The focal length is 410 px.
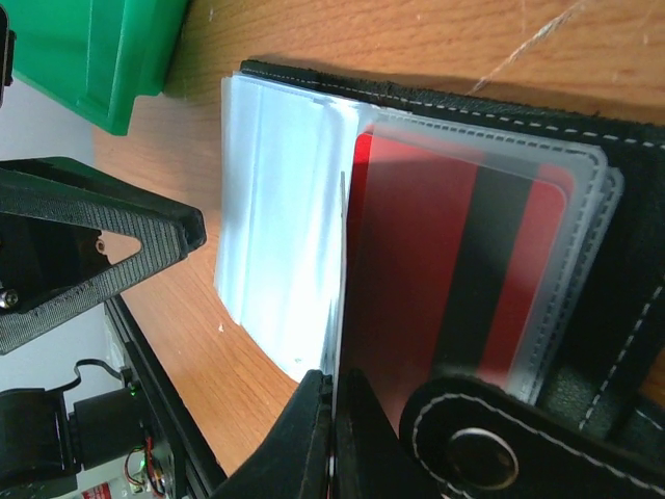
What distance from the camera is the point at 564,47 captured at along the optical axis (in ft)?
0.231

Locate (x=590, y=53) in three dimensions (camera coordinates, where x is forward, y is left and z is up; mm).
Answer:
(68, -43, 33)

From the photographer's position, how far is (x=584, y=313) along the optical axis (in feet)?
0.215

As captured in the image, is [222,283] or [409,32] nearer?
[409,32]

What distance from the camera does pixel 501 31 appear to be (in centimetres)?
7.9

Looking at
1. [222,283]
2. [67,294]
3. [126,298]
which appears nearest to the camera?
[67,294]

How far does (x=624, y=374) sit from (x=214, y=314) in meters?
0.200

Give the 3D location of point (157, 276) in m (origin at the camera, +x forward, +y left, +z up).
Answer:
(0.325, 0.140, -0.023)

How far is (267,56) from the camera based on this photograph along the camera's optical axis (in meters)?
0.151

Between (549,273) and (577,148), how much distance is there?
0.068 ft

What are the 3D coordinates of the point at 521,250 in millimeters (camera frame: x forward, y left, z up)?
(71, -33, 0)

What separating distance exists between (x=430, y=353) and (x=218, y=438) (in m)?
0.208

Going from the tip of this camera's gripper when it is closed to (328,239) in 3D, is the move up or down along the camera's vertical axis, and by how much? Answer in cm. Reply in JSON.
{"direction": "up", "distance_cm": 3.5}

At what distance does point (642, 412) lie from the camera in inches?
2.54

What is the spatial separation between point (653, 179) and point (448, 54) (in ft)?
0.163

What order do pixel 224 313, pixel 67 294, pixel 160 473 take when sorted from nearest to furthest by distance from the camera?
pixel 67 294, pixel 224 313, pixel 160 473

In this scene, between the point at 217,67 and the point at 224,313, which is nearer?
the point at 217,67

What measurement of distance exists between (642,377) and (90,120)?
10.75 inches

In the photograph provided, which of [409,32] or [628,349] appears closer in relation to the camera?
[628,349]

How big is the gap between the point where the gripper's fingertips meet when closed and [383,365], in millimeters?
13

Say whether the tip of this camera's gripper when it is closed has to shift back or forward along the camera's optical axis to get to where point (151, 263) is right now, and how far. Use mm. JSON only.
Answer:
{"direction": "forward", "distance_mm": 48}

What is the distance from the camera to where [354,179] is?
4.00 inches

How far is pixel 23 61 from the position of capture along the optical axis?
227 millimetres

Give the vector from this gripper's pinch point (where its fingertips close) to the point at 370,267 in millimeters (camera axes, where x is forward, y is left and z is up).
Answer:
(6, -8, 28)

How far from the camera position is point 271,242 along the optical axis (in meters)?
0.142

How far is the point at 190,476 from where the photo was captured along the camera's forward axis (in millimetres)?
317

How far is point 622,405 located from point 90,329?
74.2 cm
